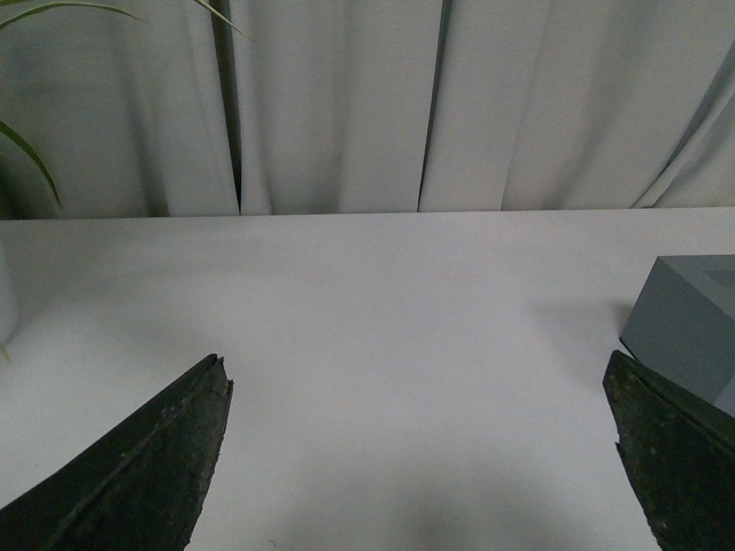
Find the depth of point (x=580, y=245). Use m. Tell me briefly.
The camera sees point (x=580, y=245) at a depth of 0.517 m.

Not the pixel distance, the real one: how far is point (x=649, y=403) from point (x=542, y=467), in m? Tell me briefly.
Measured point to point, point (x=649, y=403) and point (x=542, y=467) are 0.225 m apart.

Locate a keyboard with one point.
I can't answer that: there isn't a keyboard in the photo.

